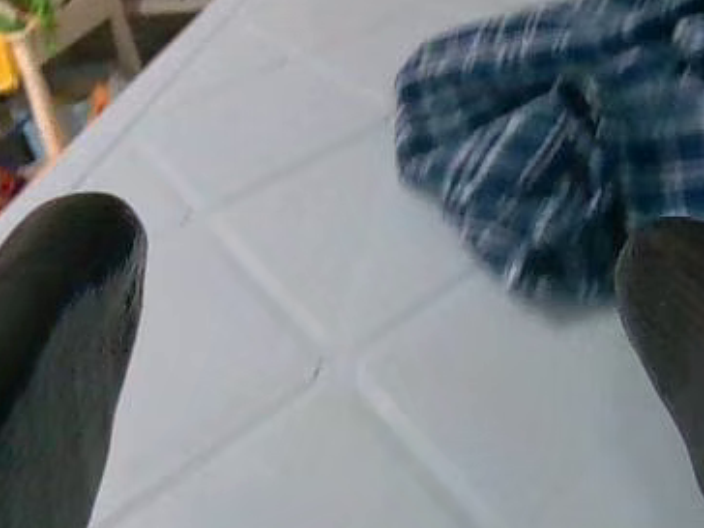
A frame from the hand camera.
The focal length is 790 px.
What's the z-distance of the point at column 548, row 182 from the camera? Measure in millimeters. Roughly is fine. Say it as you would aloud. two hundred fifty-one millimetres
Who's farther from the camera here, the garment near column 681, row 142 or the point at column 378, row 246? the point at column 378, row 246
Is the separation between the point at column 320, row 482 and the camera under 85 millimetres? no
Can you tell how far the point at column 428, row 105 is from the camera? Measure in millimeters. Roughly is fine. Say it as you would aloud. three hundred fourteen millimetres
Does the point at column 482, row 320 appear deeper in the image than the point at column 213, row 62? no
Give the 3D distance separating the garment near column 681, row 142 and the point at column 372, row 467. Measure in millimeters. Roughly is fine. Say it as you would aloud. one hundred twenty-nine millimetres
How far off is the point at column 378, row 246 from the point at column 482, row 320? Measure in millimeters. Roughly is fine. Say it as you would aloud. fifty-seven millimetres
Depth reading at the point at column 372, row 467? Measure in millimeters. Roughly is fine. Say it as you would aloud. two hundred seven millimetres
